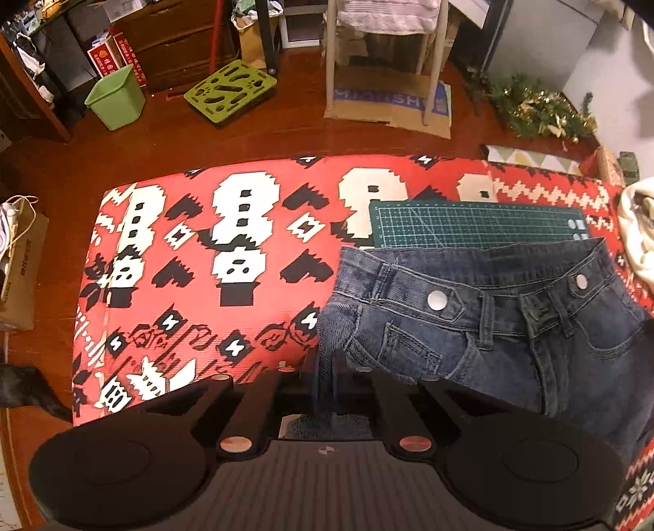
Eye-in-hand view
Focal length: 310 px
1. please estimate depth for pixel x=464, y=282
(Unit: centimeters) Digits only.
24.8
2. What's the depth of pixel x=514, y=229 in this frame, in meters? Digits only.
0.276
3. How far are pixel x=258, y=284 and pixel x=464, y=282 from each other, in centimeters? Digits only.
18.1
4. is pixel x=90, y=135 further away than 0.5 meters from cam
Yes.
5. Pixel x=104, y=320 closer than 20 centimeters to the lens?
No.
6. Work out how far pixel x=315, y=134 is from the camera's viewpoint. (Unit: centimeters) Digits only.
97.6
